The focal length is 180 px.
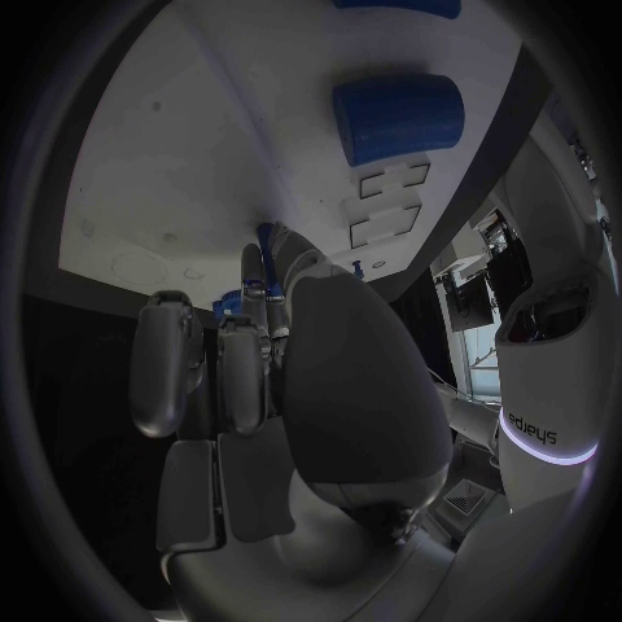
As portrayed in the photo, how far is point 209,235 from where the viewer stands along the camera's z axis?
114 mm

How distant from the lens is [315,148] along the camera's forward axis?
0.292 feet

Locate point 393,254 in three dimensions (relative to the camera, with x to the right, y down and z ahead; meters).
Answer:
(0.132, -0.067, 0.248)

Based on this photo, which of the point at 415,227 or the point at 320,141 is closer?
the point at 320,141

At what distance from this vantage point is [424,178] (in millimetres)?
103

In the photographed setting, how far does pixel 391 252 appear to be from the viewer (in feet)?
0.78

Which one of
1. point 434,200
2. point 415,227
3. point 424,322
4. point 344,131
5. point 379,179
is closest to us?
point 344,131

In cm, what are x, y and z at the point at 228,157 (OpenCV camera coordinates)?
(-4.0, -6.1, 7.0)

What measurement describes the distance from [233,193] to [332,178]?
0.07m

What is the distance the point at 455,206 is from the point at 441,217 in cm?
2.3

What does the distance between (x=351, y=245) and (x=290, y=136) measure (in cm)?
10.3

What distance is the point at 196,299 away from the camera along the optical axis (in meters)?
0.23

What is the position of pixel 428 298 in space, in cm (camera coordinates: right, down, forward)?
(106.0, -6.7, 132.5)

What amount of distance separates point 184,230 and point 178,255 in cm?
3.2

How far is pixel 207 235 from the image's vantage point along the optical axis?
0.371ft

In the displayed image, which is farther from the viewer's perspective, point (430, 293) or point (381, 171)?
point (430, 293)

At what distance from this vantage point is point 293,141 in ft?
0.27

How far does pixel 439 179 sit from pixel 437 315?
1564 mm

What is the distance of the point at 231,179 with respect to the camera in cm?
8.2

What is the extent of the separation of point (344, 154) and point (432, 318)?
5.300ft

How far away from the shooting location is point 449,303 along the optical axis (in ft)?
4.92

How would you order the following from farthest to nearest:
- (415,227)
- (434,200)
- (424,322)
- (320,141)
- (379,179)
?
(424,322) > (415,227) > (434,200) > (379,179) > (320,141)
